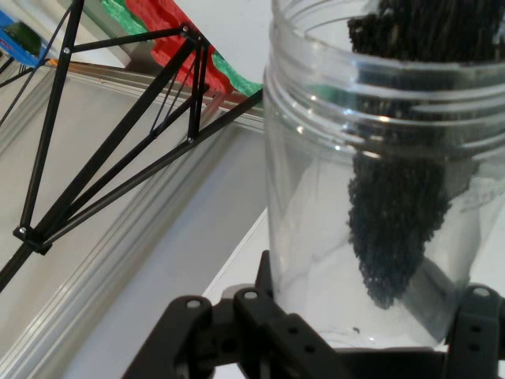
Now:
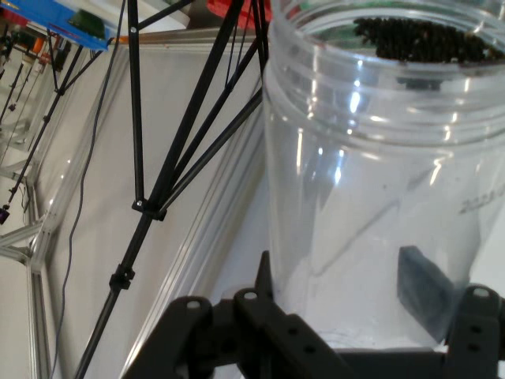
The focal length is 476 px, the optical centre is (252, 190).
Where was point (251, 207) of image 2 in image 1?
[147, 259]
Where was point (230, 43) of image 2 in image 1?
[163, 94]
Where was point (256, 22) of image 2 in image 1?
[195, 81]
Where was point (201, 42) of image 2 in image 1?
[136, 86]
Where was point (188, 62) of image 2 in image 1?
[118, 102]
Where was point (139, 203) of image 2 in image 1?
[22, 230]
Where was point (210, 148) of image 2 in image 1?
[117, 189]
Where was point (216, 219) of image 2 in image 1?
[106, 264]
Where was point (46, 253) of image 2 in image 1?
out of view
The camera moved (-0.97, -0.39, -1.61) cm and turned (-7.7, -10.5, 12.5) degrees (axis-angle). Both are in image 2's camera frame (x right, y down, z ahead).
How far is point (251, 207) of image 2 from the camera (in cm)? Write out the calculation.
Same point in image 1: (147, 259)
Lens distortion: small
With the camera's turn undone = (147, 259) rotated by (7.7, 10.5, -12.5) degrees = (246, 205)
Disparity in x = 246 - 251 = -5 px, too small to triangulate
Depth by eye ≈ 107.4 cm
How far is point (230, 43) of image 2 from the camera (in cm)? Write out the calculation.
Same point in image 1: (163, 94)
Lens distortion: small
With the camera's turn undone = (163, 94) rotated by (7.7, 10.5, -12.5) degrees = (223, 41)
Disparity in x = 223 - 230 = -7 px, too small to triangulate
Depth by eye ≈ 128.8 cm
